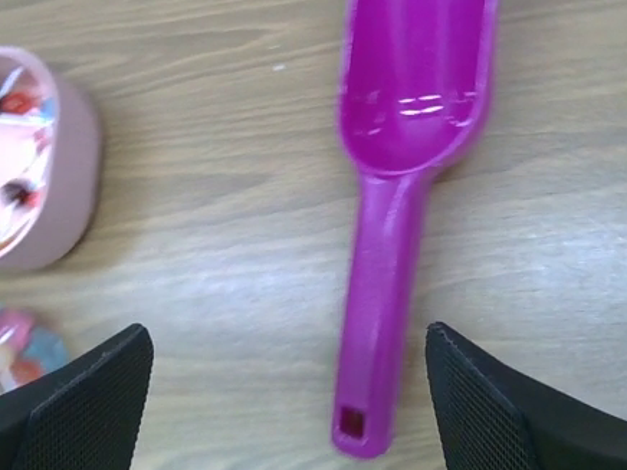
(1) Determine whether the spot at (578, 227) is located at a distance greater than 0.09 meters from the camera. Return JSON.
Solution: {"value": true}
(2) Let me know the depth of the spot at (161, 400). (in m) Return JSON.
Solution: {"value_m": 0.264}
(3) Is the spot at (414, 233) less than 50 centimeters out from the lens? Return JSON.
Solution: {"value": true}
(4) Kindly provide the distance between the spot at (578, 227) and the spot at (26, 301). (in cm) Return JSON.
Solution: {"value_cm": 26.7}
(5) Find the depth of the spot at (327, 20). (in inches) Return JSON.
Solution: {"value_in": 10.7}
